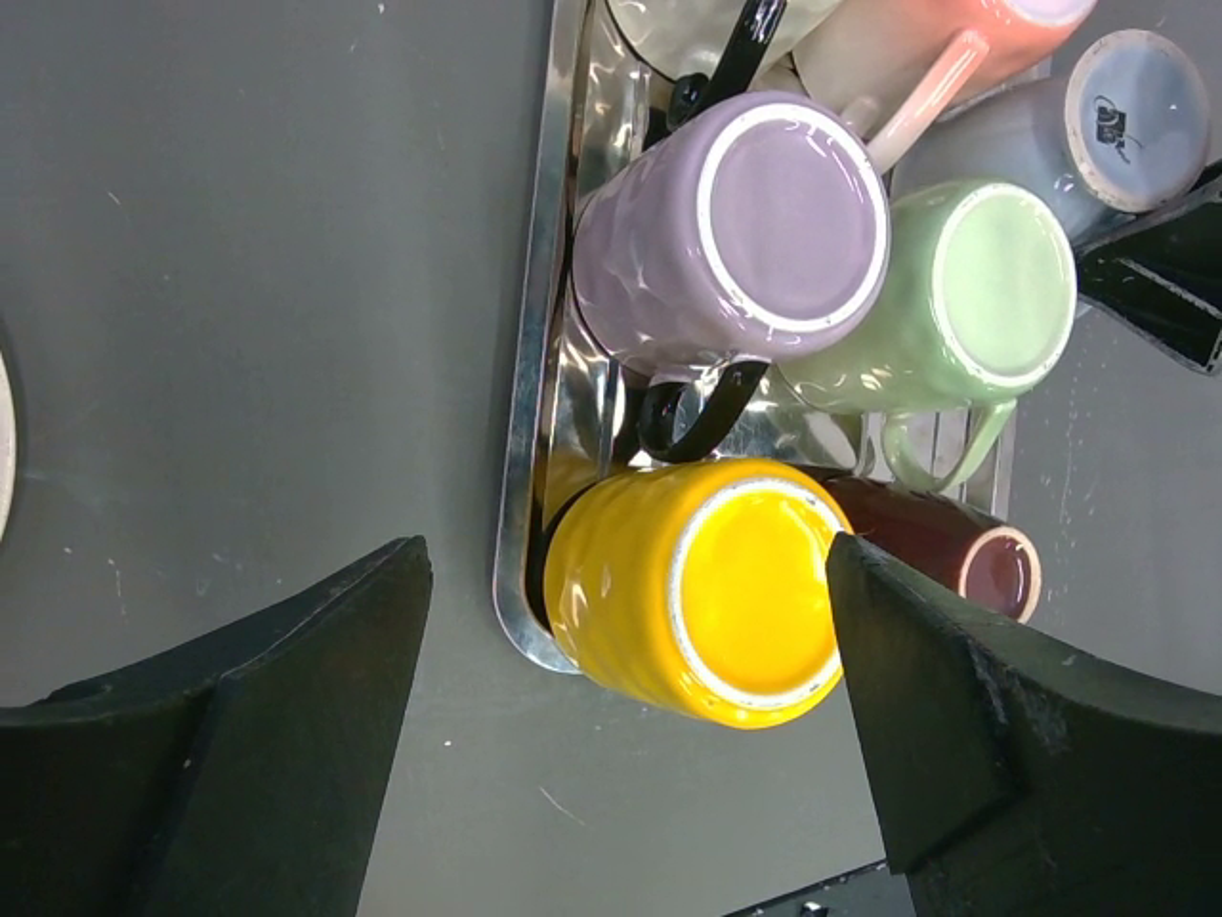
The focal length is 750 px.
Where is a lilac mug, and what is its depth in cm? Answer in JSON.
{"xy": [732, 253], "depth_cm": 22.2}
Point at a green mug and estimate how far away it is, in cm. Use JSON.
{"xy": [969, 323], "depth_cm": 25.5}
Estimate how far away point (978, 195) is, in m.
0.26
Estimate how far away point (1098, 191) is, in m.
0.27
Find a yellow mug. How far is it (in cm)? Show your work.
Position in the image: (684, 574)
Endpoints: (686, 713), (703, 463)
Size in pixels = √((703 − 686)² + (713 − 463)²) = 251 px
True size ≈ 7.3 cm
Depth = focal length × true size / size in pixels = 750 × 7.3 / 251 = 21.8 cm
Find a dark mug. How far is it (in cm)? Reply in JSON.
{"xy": [965, 549], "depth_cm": 26.4}
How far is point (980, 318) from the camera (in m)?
0.26
